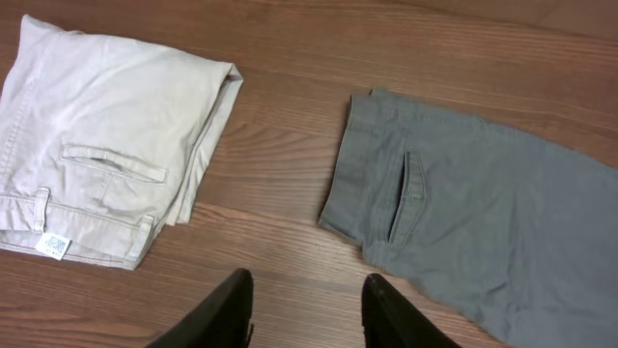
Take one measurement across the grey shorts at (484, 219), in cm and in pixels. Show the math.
Physical span ≈ 25.5 cm
Opposite edges: (458, 309), (512, 128)
Span in pixels = √((512 - 458)² + (309 - 128)²) = 189 px
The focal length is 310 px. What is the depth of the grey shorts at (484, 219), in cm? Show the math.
Distance = focal length × physical span / span in pixels = 310 × 25.5 / 189 = 41.8 cm
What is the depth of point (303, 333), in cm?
38.5
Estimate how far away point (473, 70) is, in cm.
48.7
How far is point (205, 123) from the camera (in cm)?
41.1
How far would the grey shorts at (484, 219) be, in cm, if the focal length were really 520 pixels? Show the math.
Distance = focal length × physical span / span in pixels = 520 × 25.5 / 189 = 70.2 cm
